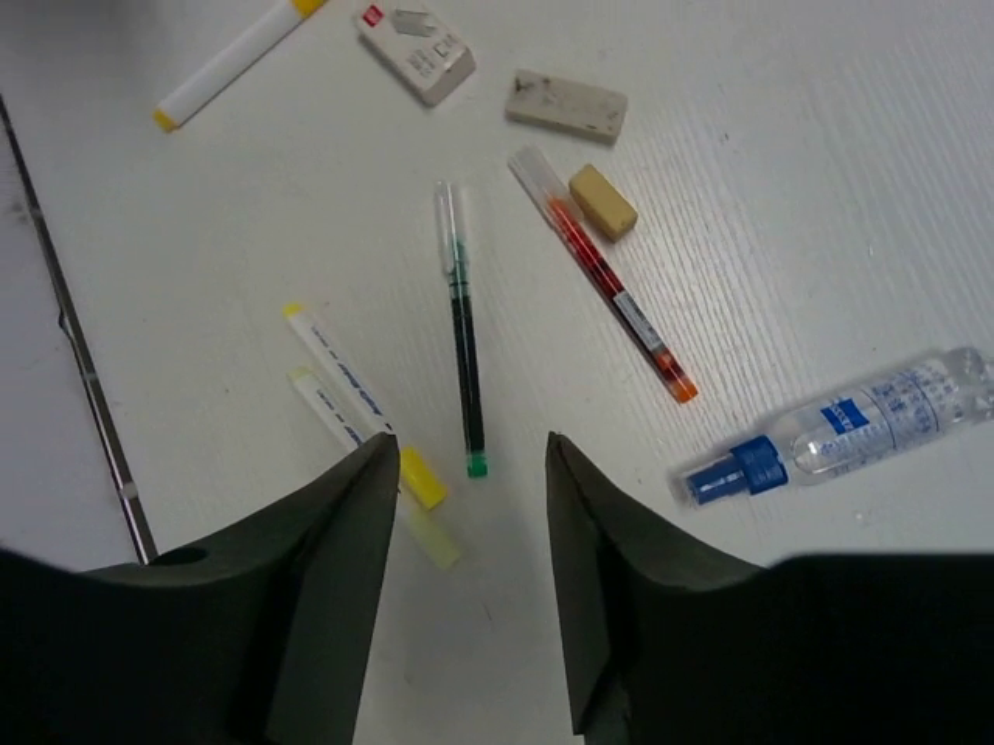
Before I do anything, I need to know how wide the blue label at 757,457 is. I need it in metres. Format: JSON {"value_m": 0.016}
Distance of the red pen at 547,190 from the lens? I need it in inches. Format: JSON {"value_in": 11.2}
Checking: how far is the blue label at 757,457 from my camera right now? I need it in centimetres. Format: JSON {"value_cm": 25.5}
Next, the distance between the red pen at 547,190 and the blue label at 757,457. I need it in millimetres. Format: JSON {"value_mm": 152}
